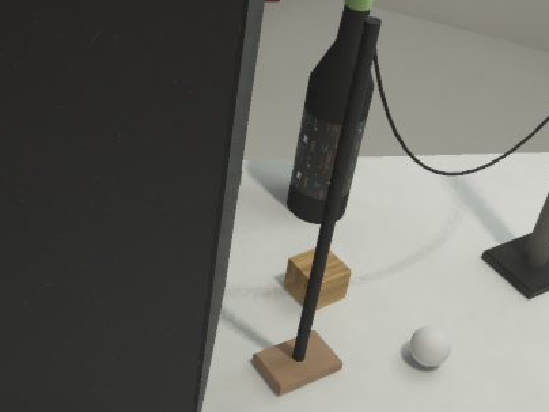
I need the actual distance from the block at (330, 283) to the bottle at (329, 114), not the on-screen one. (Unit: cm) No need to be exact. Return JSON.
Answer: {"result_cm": 19}
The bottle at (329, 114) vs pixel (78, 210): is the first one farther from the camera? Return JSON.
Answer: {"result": true}
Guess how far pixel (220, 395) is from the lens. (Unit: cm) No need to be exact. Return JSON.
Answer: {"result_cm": 91}
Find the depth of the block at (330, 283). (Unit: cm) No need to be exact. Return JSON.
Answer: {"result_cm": 101}
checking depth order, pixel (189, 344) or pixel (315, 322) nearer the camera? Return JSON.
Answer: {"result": "pixel (189, 344)"}
